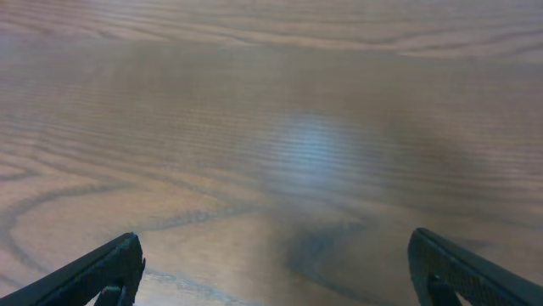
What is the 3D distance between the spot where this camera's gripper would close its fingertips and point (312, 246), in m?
0.104

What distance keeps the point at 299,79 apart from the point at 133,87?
170 mm

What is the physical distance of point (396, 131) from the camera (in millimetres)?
230

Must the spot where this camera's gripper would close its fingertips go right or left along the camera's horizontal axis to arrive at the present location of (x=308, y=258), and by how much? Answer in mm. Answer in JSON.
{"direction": "right", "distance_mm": 27}

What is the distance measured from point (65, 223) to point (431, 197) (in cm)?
27.8

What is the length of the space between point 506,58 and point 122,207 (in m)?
0.370

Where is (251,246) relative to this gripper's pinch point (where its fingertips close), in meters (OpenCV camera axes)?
(-0.012, 0.031, 0.098)

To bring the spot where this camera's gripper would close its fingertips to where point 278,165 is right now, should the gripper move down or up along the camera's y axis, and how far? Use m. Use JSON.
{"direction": "up", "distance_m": 0.024}

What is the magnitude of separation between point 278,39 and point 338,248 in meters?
0.224

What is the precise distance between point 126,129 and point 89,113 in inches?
1.96

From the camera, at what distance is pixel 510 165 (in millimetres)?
207

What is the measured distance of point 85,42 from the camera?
0.327m

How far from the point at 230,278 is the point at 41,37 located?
377 millimetres

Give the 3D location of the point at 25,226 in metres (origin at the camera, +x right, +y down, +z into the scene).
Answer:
(-0.191, 0.058, 0.214)

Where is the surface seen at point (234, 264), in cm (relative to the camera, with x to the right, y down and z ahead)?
(-2.3, 7.7, 18.7)

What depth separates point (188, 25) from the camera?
12.93 inches

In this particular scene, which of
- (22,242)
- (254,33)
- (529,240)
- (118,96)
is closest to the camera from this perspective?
(529,240)

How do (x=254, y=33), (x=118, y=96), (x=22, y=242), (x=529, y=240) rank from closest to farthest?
(x=529, y=240)
(x=22, y=242)
(x=118, y=96)
(x=254, y=33)

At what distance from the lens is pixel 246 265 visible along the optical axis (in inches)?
7.33

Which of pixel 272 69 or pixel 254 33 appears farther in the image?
pixel 254 33

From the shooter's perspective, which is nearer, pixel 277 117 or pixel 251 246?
pixel 251 246

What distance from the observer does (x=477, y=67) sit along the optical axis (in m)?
0.259

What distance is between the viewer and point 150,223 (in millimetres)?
207

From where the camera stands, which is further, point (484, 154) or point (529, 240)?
point (484, 154)

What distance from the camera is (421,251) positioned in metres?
0.087

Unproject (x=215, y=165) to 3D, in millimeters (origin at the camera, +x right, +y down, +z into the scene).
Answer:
(-44, 11, 228)

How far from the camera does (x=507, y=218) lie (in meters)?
0.187
